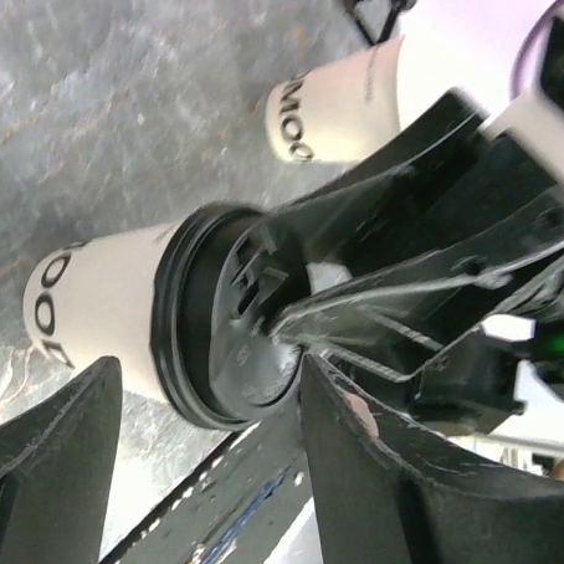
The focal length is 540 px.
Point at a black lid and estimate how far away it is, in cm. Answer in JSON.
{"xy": [231, 273], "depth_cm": 18.4}
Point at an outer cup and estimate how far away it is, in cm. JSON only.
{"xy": [333, 106], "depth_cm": 37.3}
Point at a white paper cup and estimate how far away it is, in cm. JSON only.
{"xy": [132, 295], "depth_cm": 19.6}
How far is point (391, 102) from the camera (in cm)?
34.4
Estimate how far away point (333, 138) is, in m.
0.386
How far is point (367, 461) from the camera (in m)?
0.083
